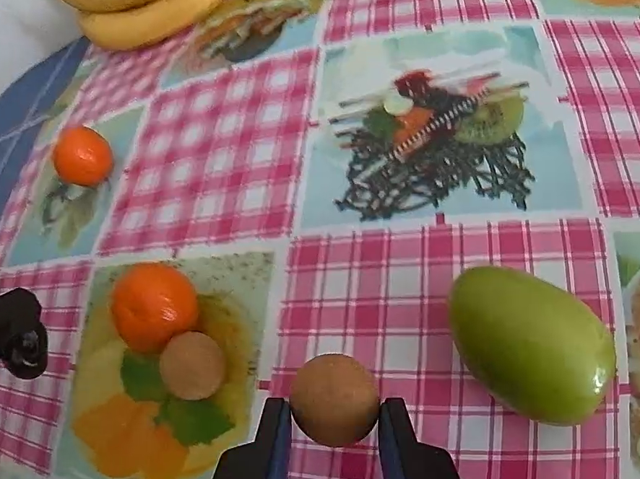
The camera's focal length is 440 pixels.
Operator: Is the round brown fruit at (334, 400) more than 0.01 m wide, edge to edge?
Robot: yes
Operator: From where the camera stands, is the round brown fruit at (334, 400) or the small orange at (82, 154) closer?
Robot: the round brown fruit
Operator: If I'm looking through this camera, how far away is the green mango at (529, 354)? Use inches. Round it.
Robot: 4 in
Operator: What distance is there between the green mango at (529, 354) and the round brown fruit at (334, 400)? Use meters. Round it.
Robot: 0.05 m
